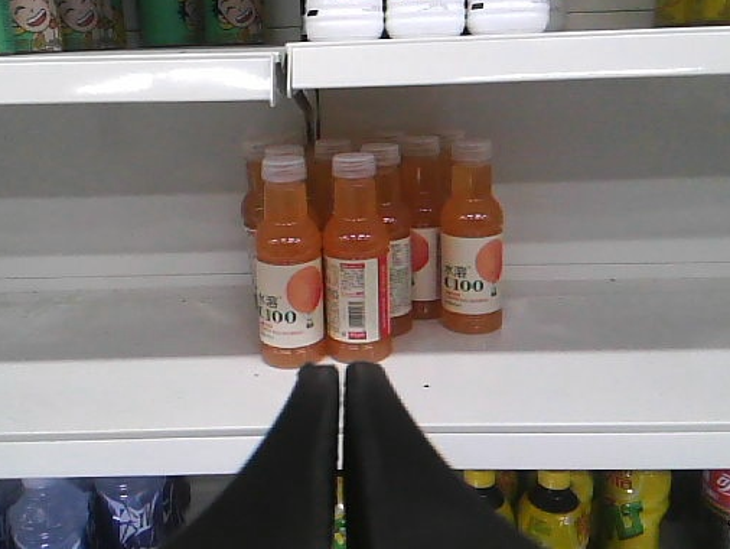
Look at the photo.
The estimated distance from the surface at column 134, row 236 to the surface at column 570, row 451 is 22.2 inches.
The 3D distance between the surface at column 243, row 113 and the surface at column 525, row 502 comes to 20.3 inches.
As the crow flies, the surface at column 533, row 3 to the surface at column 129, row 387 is 18.6 inches.
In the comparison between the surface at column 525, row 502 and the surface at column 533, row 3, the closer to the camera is the surface at column 533, row 3.
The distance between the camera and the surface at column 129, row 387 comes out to 25.5 inches.
